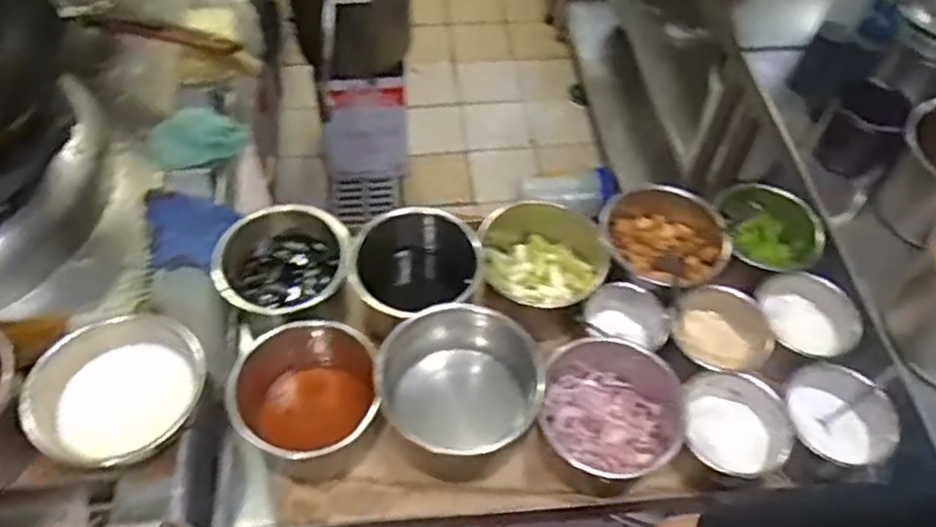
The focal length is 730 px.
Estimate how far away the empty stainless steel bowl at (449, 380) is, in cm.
81.4
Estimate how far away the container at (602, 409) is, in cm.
81.1
